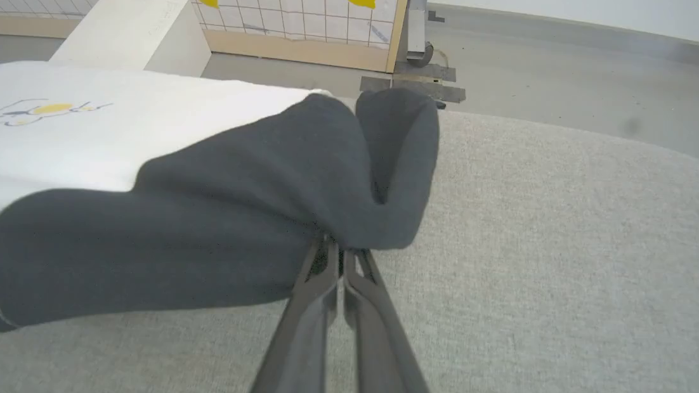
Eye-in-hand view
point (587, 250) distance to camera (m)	0.223
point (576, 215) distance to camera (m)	0.238
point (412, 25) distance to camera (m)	0.837
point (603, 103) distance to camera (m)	0.820
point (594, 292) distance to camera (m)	0.206
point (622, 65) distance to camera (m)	0.888
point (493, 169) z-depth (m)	0.254
